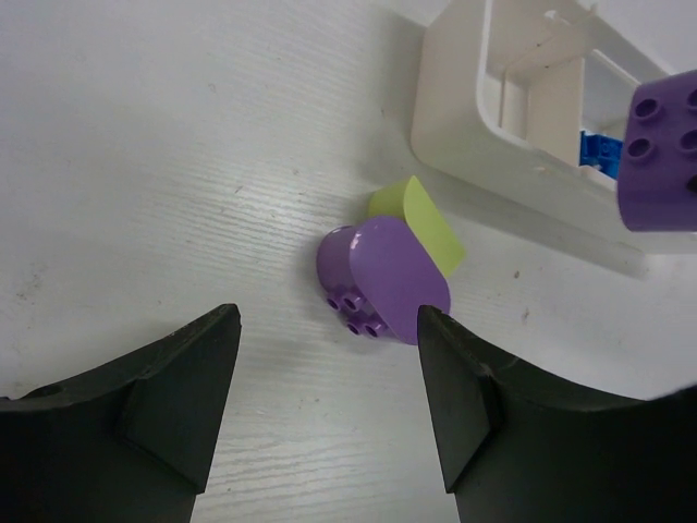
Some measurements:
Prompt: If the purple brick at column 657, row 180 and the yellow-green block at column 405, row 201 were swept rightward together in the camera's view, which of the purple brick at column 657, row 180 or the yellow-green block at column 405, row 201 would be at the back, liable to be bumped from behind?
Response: the yellow-green block

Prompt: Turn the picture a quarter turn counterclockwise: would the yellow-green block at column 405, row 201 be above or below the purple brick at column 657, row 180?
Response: below

